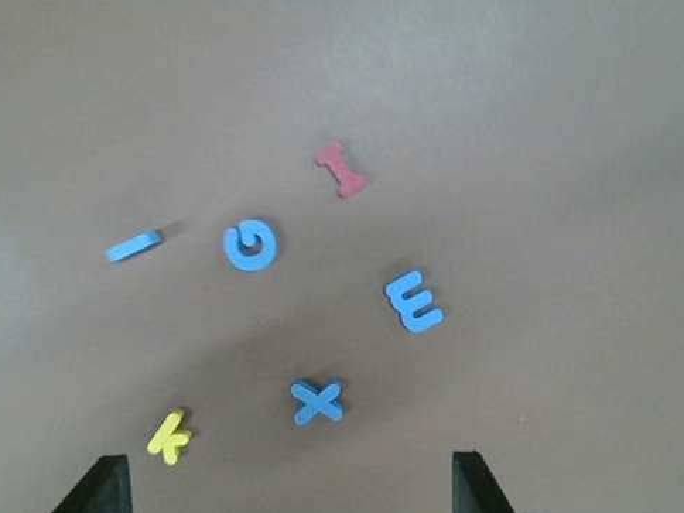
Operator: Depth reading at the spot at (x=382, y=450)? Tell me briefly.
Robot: From where the picture was taken, the spot at (x=382, y=450) is about 36.9 centimeters away.
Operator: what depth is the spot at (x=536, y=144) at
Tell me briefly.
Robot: The camera is separated from the spot at (x=536, y=144) by 32.9 centimeters.
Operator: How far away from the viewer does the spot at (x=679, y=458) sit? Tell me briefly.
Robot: The spot at (x=679, y=458) has a depth from the camera of 36.7 centimeters.
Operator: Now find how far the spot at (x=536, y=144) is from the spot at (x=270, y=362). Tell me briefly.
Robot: Measured in 3D, the distance from the spot at (x=270, y=362) to the spot at (x=536, y=144) is 21.4 centimeters.
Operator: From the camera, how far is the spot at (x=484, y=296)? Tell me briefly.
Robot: The spot at (x=484, y=296) lies at roughly 34.8 centimeters from the camera.
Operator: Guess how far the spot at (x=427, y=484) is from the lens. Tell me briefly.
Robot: The spot at (x=427, y=484) has a depth from the camera of 37.4 centimeters.
